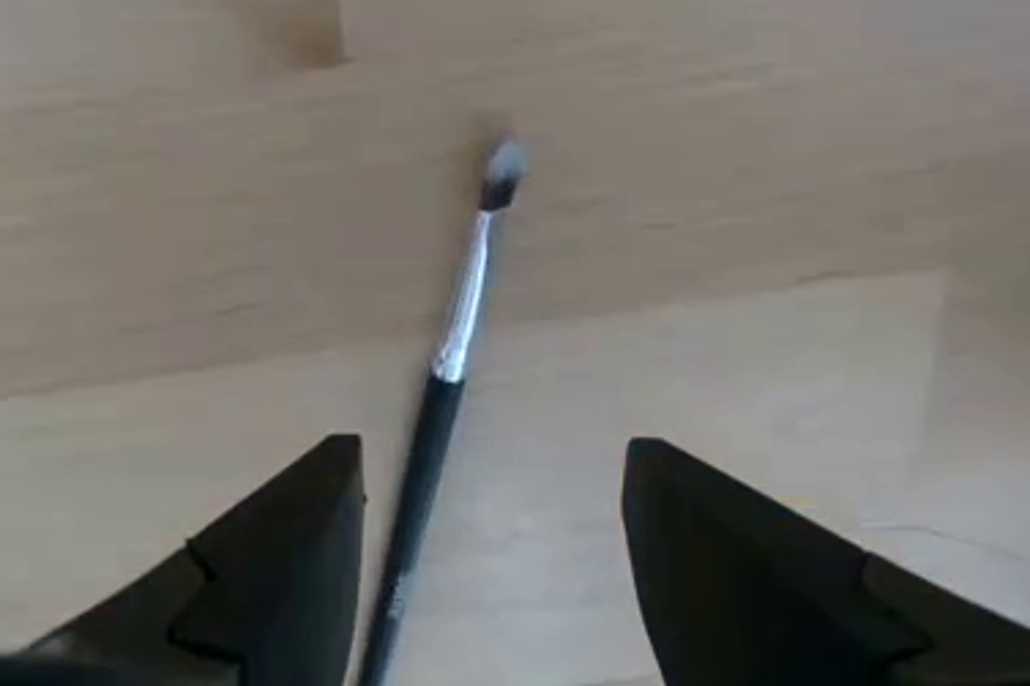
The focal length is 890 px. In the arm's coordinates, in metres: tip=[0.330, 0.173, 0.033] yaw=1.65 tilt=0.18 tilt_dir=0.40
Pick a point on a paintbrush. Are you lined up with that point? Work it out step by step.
Paintbrush: at (443, 386)
Spot straight below the gripper: (468, 300)
Error right in the picture ≈ -0.004 m
Error up in the picture ≈ -0.016 m
Picture right, in the arm's axes = (cos(yaw), sin(yaw)) = (cos(1.65), sin(1.65)) = (-0.079, 0.997)
Picture up, in the arm's axes = (-sin(yaw), cos(yaw)) = (-0.997, -0.079)
Move = error right * picture right + error up * picture up = -0.004 * (-0.079, 0.997) + (-0.016) * (-0.997, -0.079) = (0.016, -0.003) m
Goal = tip + move = (0.330, 0.173) + (0.016, -0.003) = (0.346, 0.170) m
Distance to move = sqrt(0.016^2 + (-0.003)^2) = 0.016 m
Lined up (within 0.02 m)? 0.016 < 0.02, so yes
